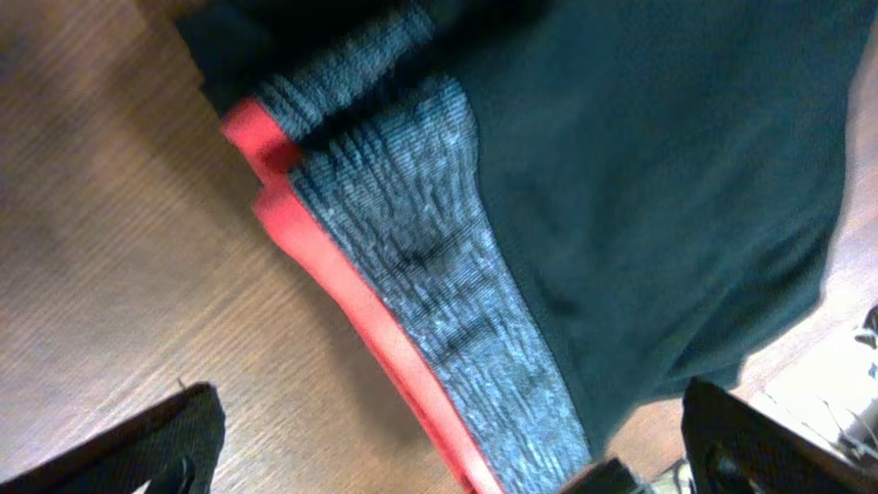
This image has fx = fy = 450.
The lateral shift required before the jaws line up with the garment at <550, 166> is 0.038 metres to the right.
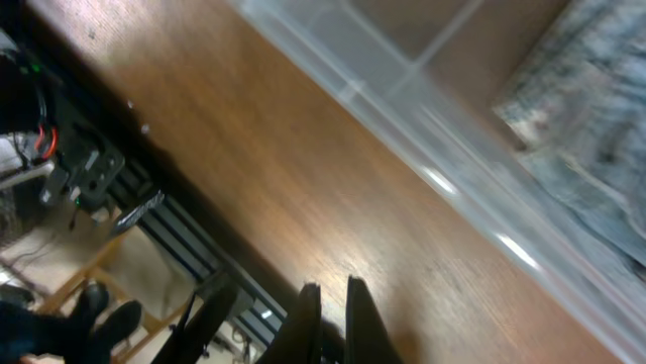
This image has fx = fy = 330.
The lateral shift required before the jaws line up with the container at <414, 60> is 0.064 metres to the right.
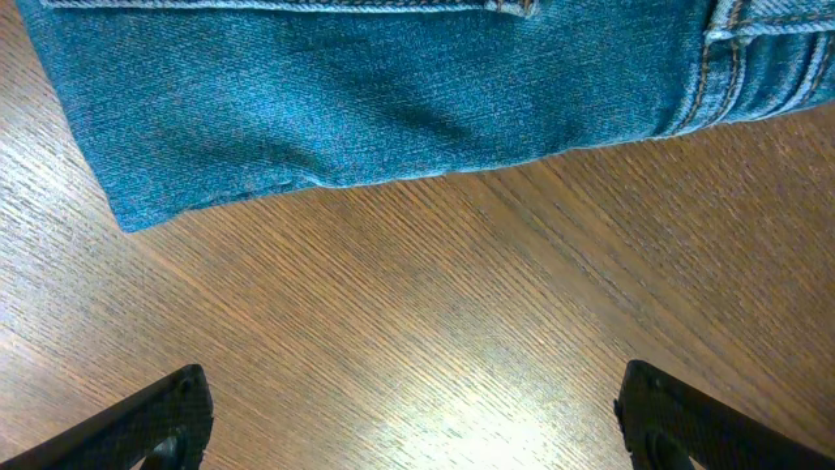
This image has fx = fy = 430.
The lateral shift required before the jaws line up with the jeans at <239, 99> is 0.048 metres to the left.
